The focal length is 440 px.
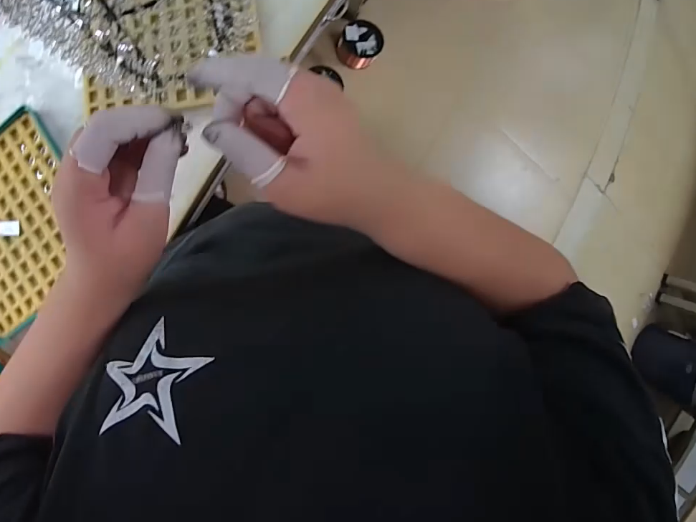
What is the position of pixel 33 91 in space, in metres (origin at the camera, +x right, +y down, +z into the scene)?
(-0.452, -0.266, 0.500)

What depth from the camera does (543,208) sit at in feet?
4.907

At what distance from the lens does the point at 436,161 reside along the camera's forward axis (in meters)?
1.405

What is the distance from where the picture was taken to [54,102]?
510 mm

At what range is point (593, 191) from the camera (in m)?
1.536

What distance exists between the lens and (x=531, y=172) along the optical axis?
147.4 centimetres

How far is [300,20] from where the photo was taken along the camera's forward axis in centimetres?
56.7

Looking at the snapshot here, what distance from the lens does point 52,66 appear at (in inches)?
19.45

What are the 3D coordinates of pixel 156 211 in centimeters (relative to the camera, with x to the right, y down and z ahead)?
(-10.0, -2.7, 21.6)

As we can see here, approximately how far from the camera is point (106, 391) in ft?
0.677

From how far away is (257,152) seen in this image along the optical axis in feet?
0.716
